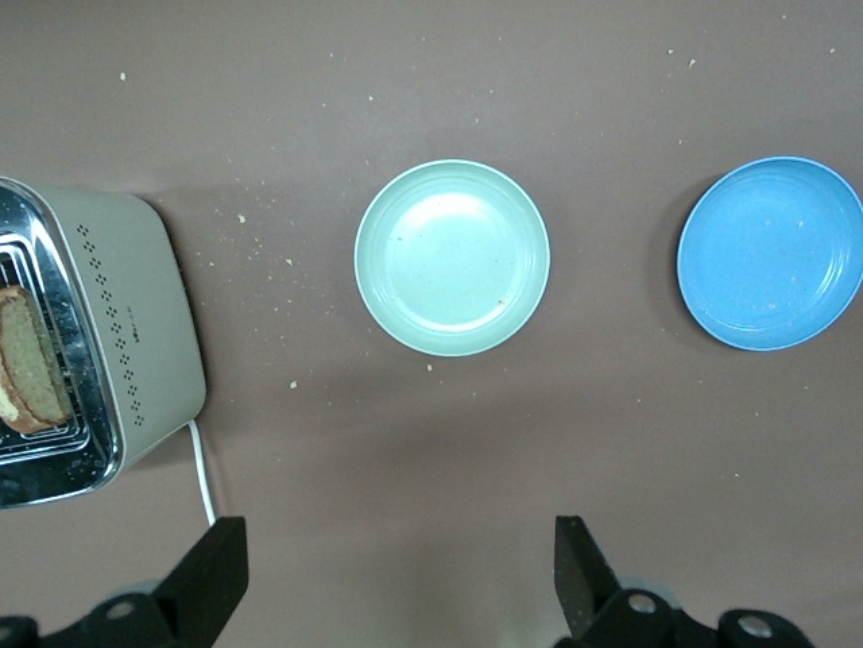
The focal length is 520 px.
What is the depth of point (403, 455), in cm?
58.9
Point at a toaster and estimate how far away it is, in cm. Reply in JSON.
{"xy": [91, 253], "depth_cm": 40.1}
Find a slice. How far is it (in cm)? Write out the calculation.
Location: (34, 398)
Endpoints: (35, 304), (35, 431)
Size in pixels = 431 − 304 = 127 px
Physical size ≈ 9.1 cm
Distance from the camera = focal length × physical size / size in pixels = 520 × 9.1 / 127 = 37.3 cm
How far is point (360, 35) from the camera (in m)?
0.513
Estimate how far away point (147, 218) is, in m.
0.501
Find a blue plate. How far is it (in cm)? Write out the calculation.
Location: (771, 242)
Endpoints: (769, 158), (769, 350)
Size in pixels = 350 − 158 = 192 px
Physical size ≈ 19.7 cm
Distance from the camera = focal length × physical size / size in pixels = 520 × 19.7 / 192 = 53.4 cm
